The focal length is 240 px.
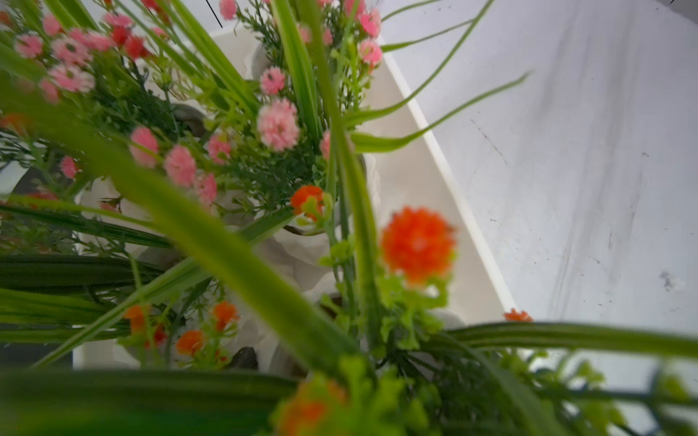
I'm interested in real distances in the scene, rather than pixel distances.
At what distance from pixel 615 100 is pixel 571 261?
171 mm

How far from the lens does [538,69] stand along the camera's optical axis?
262 millimetres

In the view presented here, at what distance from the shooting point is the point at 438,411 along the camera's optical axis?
63 millimetres

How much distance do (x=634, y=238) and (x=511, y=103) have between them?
15.7 centimetres

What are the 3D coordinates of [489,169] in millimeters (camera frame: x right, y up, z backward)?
(125, 44, -234)

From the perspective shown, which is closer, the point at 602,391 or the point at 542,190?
the point at 602,391

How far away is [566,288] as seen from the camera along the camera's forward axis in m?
0.204

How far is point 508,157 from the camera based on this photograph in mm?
237

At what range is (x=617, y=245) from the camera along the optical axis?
211mm

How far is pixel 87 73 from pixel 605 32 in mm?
442

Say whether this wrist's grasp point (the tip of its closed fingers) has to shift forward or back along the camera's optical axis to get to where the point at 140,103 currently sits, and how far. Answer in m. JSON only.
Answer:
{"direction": "forward", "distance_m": 0.021}

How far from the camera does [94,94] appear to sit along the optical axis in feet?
0.344

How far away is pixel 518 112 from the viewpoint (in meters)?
0.249

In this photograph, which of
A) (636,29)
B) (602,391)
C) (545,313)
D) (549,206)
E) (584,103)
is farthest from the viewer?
(636,29)

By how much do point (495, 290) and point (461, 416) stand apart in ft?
0.329

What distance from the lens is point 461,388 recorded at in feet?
0.200

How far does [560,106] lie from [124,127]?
0.349 m

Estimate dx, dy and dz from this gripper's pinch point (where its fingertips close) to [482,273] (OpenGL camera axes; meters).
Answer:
(0.076, 0.019, -0.055)

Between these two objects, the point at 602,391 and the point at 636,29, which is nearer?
the point at 602,391

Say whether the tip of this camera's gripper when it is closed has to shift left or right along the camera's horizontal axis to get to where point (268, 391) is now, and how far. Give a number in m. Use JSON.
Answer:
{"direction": "left", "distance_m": 0.022}

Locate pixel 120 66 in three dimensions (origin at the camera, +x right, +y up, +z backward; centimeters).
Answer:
(-10.6, 6.3, -10.9)

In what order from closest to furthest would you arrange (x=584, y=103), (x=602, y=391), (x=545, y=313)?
(x=602, y=391) < (x=545, y=313) < (x=584, y=103)

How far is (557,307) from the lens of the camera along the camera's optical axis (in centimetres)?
20.1

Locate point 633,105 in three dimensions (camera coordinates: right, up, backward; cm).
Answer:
(27.5, 10.7, -24.5)

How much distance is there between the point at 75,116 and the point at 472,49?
32.8cm

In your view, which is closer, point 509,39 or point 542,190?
point 542,190

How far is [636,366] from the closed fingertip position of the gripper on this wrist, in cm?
23.9
